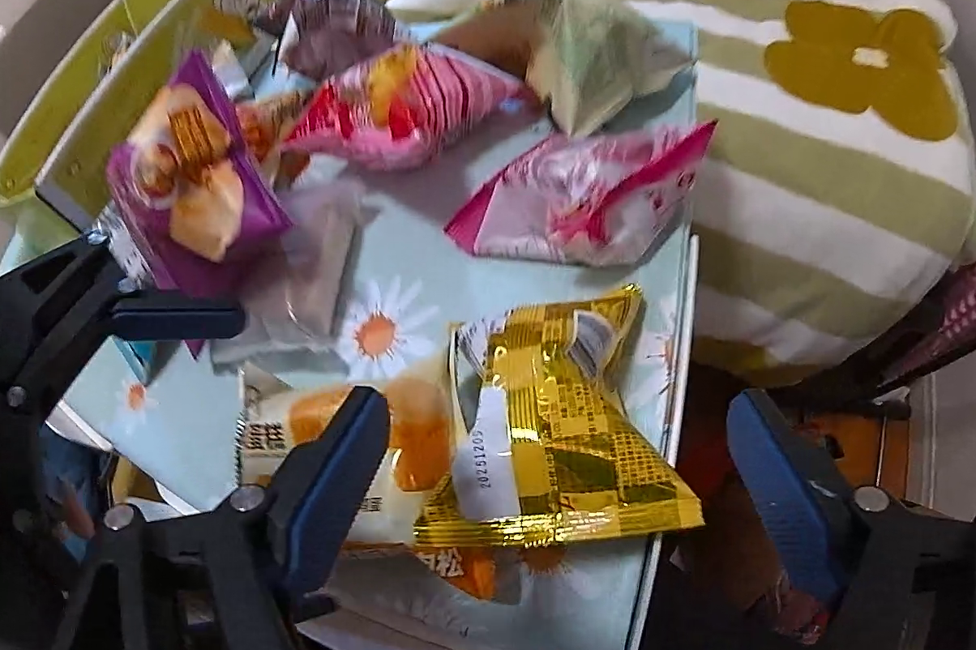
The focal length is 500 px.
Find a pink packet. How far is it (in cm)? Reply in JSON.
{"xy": [594, 203], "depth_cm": 20.1}
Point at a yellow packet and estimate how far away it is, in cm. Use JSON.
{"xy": [554, 466], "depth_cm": 13.5}
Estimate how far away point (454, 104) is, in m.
0.25
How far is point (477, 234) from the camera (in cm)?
24.2
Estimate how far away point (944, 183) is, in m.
0.41
